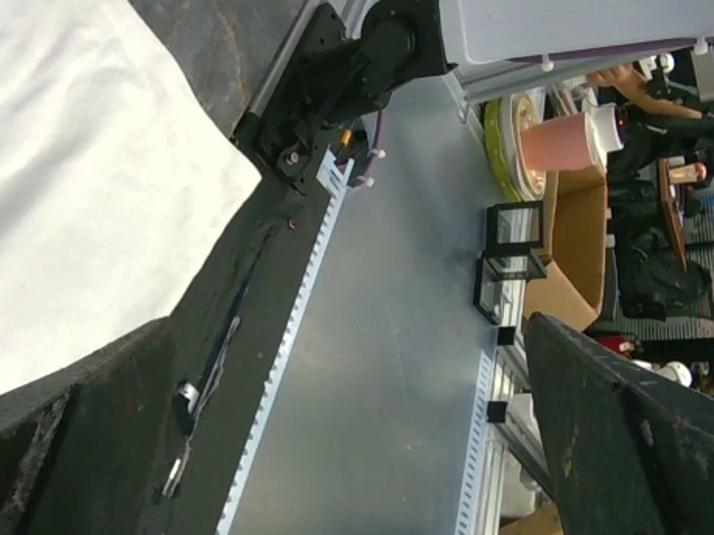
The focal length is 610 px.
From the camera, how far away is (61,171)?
333 mm

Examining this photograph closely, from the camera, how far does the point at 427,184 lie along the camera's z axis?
729mm

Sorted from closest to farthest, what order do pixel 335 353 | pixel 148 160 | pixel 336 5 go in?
pixel 148 160 → pixel 335 353 → pixel 336 5

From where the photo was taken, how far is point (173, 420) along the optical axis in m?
0.38

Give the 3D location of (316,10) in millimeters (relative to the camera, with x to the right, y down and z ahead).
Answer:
(-39, -244, 568)

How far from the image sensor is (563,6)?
15.67 inches

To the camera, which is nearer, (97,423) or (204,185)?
(97,423)

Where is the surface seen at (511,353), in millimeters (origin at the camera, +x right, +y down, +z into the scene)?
(216, 121, 859)

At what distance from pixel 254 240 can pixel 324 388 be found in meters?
0.14

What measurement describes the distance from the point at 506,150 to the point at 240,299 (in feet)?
1.86

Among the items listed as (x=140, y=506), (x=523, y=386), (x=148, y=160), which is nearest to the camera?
(x=140, y=506)

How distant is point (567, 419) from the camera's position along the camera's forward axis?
0.12 meters

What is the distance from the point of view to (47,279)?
12.59 inches

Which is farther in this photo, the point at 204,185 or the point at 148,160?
the point at 204,185

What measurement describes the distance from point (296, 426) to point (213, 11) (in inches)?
12.81

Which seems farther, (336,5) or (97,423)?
(336,5)

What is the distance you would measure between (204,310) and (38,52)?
186mm

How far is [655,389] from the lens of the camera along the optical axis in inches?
3.73

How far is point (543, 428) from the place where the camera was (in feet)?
0.44

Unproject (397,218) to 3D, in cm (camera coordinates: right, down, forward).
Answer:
(4.3, -5.3, 65.4)

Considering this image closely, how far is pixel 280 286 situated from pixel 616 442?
0.40m

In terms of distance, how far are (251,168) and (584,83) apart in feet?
3.92

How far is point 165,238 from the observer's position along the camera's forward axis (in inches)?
15.33
